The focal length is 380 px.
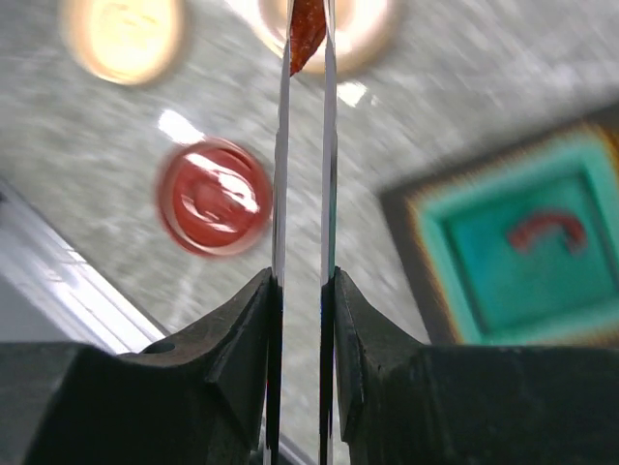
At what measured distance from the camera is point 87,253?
1.393ft

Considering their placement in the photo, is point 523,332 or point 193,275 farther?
point 193,275

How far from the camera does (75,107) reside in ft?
1.312

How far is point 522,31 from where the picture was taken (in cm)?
31.1

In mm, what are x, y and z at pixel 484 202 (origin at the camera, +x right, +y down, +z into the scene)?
(143, -24, 324)

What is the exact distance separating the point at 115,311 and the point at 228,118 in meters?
0.252

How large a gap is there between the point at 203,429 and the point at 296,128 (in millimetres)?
323

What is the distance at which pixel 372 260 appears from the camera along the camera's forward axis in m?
0.364

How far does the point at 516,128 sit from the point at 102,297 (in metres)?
0.458

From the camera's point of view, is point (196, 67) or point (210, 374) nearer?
point (210, 374)

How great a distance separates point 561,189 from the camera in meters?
0.311

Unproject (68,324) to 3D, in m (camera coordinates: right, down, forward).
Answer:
(-0.292, 0.110, 0.443)

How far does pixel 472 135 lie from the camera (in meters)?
0.330

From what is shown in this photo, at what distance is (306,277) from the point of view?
379 mm

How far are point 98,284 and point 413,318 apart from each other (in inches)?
13.64

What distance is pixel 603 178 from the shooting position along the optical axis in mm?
302

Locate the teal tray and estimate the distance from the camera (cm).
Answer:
(484, 291), 33.7 cm

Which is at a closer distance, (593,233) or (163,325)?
(593,233)
